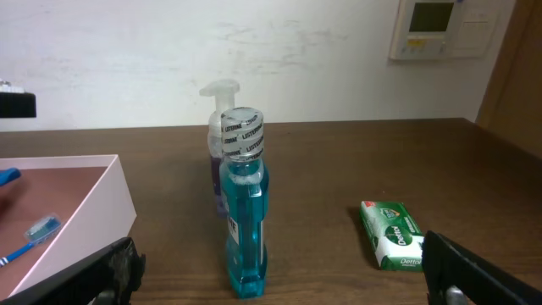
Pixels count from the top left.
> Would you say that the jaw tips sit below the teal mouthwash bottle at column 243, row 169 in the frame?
yes
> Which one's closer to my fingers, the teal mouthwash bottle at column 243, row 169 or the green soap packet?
the teal mouthwash bottle
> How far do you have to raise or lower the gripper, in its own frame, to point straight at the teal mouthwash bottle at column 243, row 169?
down 2.6 cm
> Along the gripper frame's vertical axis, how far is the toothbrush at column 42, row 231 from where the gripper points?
down 14.4 cm
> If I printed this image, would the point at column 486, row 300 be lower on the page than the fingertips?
yes
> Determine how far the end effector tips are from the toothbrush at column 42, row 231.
approx. 34.6 cm
